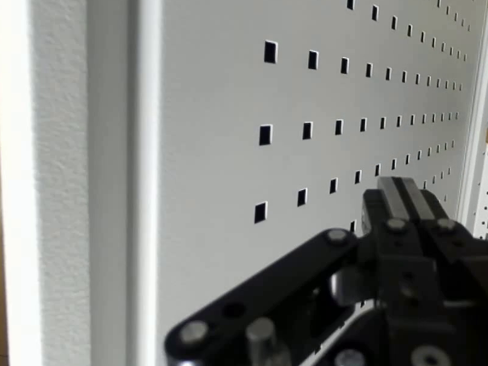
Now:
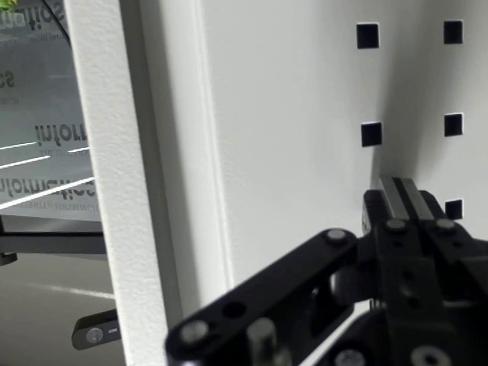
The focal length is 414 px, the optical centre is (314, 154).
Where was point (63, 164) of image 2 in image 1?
out of view
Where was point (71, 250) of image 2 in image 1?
out of view
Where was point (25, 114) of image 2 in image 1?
out of view
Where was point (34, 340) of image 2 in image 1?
out of view
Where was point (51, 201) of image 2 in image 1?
out of view
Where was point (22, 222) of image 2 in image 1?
out of view
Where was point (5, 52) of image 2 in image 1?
out of view
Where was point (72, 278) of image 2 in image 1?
out of view
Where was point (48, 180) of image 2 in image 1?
out of view
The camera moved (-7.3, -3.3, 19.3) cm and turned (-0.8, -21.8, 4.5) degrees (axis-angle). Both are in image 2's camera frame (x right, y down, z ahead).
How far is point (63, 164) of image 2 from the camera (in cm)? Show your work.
Same point in image 1: out of view, so can't triangulate
Depth ≈ 216.4 cm
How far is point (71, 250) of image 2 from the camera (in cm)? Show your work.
Same point in image 1: out of view, so can't triangulate
Depth ≈ 56.9 cm
